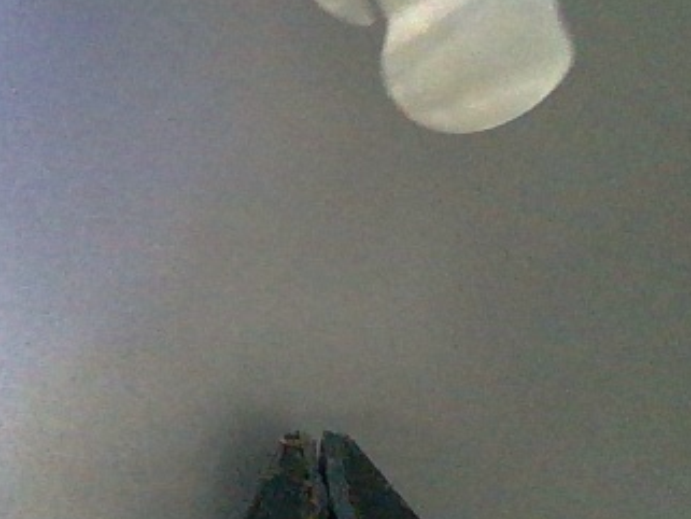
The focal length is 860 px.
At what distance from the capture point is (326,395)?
10.8cm

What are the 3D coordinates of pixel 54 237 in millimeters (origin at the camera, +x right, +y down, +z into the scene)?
(-34, -3, 96)

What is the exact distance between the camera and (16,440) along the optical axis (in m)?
0.094

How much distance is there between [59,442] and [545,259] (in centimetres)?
6.8

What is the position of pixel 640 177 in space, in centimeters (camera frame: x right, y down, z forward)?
(4.1, -1.1, 12.7)

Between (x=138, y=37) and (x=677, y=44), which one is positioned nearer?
(x=138, y=37)

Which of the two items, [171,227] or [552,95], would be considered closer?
[171,227]

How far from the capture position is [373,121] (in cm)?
11.1

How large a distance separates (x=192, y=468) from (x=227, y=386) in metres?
0.011

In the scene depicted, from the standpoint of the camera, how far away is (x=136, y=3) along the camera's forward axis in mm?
100

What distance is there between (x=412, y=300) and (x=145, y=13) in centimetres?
4.9

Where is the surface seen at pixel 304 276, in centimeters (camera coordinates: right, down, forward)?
(-0.5, 0.2, 10.7)

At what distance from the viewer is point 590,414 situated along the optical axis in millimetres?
122

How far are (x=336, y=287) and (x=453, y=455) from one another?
1.06 inches

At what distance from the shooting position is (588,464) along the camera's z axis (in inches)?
4.79

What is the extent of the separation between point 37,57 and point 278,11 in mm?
30

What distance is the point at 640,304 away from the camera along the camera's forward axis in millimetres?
126

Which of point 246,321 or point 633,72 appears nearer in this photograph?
point 246,321

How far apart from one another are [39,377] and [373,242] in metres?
0.045

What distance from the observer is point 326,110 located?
109 millimetres

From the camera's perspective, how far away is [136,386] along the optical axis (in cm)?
9.9
